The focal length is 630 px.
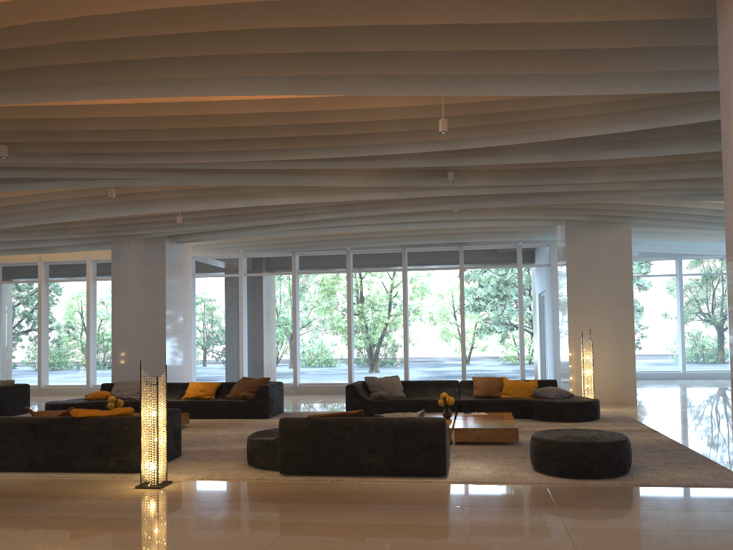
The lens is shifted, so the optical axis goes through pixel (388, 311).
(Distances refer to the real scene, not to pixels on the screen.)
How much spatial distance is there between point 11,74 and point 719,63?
5.71m

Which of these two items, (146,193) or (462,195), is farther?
(146,193)

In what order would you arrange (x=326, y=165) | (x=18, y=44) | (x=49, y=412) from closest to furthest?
(x=18, y=44)
(x=49, y=412)
(x=326, y=165)

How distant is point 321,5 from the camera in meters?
4.83

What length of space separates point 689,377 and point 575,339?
7595mm

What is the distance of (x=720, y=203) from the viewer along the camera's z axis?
1246cm

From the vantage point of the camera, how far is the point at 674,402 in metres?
12.3

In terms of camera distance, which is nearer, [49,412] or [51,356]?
[49,412]

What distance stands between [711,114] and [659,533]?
4.28 metres

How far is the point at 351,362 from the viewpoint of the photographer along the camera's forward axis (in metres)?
15.5

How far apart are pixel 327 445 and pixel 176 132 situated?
13.0ft

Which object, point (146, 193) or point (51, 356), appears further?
point (51, 356)

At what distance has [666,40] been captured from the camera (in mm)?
5079

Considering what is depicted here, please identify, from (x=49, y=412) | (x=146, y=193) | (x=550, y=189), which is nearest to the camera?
(x=49, y=412)

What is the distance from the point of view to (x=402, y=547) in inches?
164

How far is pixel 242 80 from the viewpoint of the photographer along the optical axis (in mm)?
5532

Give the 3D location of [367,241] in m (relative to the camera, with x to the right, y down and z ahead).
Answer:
(-0.49, -1.63, 14.78)

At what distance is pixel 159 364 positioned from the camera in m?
13.5

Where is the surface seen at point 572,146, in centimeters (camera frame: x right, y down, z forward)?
(224, -201, 774)

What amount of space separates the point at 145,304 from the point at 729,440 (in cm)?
1120

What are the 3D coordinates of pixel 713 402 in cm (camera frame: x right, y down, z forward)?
(622, 175, 1216)

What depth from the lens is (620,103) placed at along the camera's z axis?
6559 mm

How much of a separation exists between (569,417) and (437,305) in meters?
6.22
